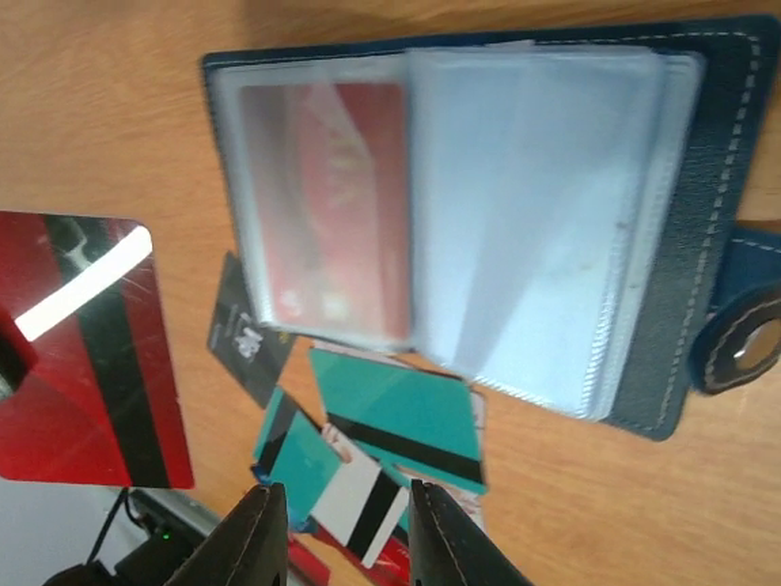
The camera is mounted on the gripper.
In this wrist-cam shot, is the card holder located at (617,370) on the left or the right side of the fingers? right
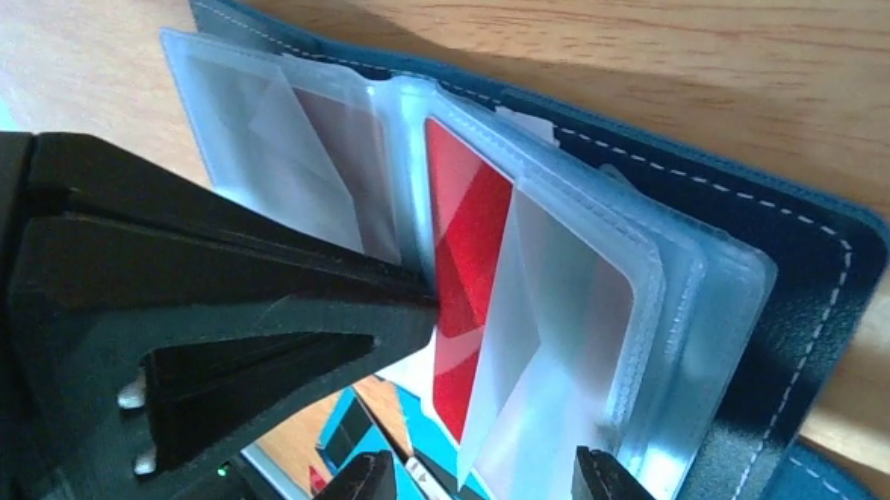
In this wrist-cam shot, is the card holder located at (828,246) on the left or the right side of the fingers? right
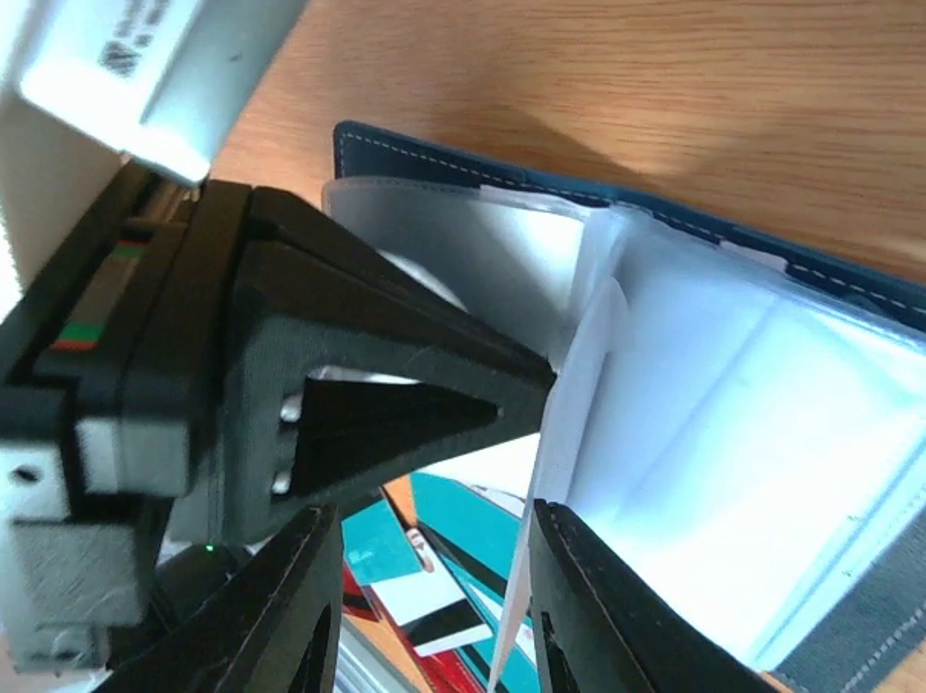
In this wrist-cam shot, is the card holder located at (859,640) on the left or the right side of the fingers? right
